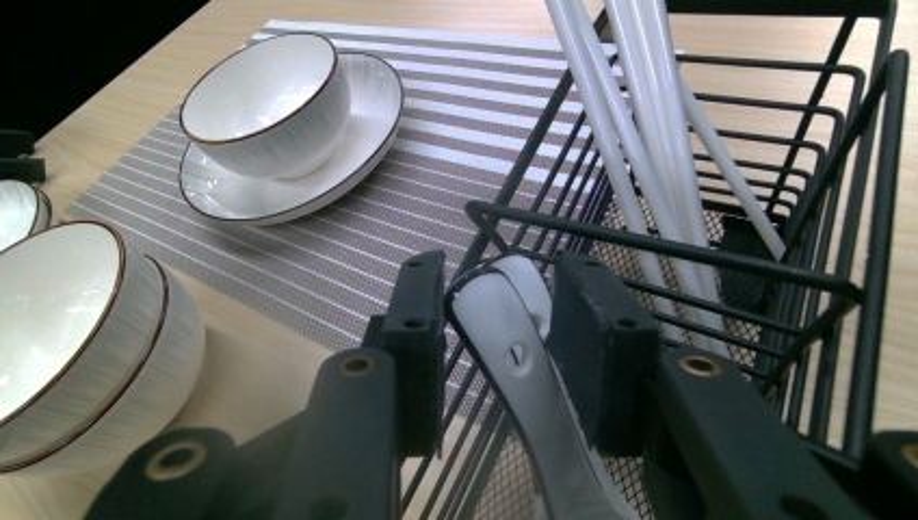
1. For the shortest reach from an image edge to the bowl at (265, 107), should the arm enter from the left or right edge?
left
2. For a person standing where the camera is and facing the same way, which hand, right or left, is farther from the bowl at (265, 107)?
right
